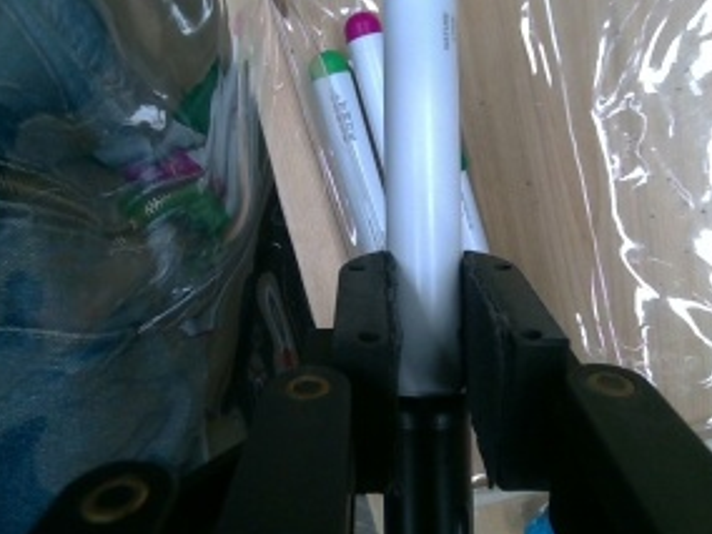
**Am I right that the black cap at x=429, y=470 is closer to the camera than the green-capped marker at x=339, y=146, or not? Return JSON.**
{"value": true}

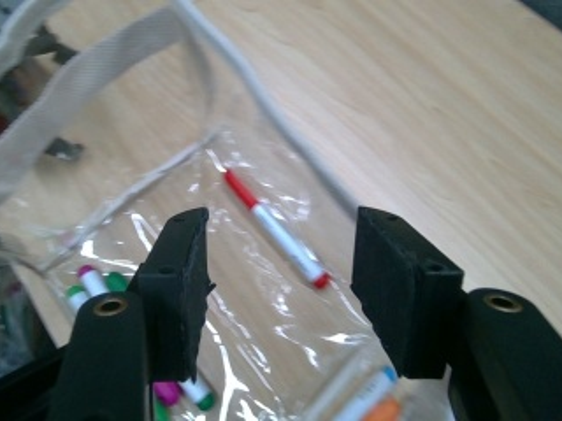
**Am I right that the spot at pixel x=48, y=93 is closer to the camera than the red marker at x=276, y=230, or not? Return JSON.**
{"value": true}

